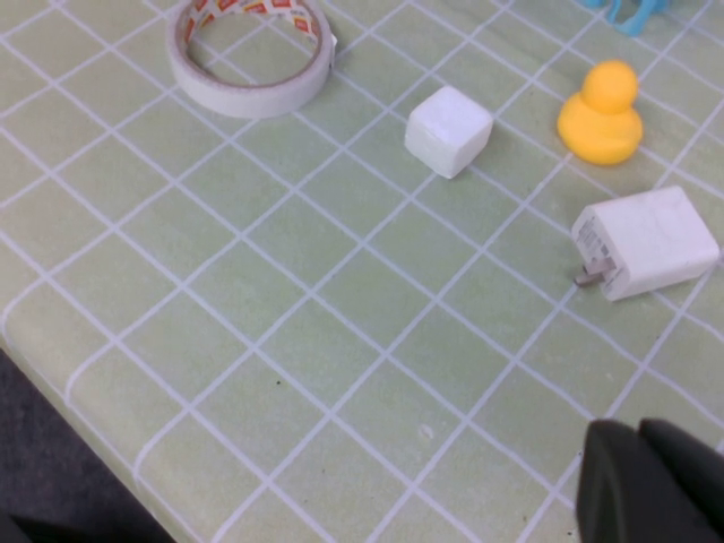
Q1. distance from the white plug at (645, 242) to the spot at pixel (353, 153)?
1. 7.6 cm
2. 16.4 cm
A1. 2.

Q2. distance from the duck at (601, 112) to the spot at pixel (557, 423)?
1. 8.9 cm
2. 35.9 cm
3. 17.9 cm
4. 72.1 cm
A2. 3.

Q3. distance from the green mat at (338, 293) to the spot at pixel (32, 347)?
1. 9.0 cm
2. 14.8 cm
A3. 2.

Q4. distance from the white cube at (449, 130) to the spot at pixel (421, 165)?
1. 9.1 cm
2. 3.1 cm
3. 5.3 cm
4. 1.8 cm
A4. 2.

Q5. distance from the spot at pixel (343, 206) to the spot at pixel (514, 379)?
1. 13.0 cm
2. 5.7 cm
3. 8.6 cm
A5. 1.

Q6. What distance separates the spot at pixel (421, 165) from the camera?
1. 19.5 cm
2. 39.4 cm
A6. 2.

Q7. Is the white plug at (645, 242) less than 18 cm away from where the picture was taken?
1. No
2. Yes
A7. 1.

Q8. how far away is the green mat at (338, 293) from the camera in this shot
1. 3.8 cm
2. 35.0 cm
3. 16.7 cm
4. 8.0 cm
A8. 2.

